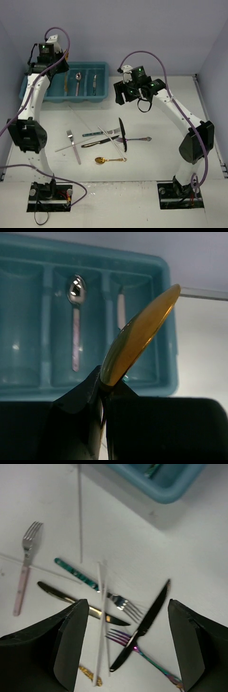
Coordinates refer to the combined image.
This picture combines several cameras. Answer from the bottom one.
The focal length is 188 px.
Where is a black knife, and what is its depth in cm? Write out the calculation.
Pixel: (143, 630)
Opposite edges: (114, 671), (169, 587)
Apparent size = √((169 - 114)² + (671 - 587)²) = 100 px
Physical size ≈ 20.0 cm
Distance = focal length × physical size / apparent size = 188 × 20.0 / 100 = 37.6 cm
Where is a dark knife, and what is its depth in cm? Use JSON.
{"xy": [67, 599], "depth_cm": 38.8}
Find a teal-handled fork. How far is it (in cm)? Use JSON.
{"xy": [79, 575], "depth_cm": 37.7}
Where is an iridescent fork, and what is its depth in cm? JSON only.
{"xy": [148, 659], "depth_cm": 35.6}
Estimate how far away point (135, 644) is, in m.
0.362
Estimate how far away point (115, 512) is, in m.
0.365
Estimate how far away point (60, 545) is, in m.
0.391
